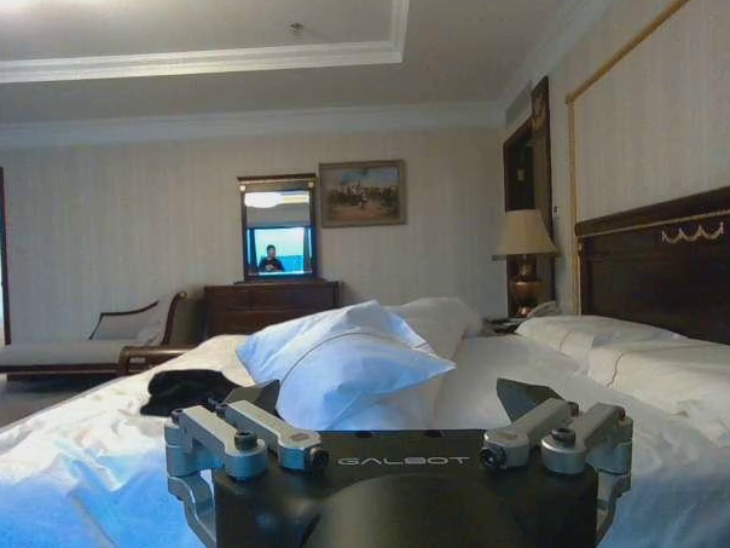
Give me the range from the camera to pixel [38, 328]. In meters, please. Format: JSON

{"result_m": 4.55}

Distance of pixel [38, 328] relative to pixel [300, 87]? In meters, please. Format: JSON

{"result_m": 3.39}

Tell me: pixel [450, 88] or pixel [120, 19], which is nearer the camera? Format: JSON

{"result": "pixel [120, 19]"}

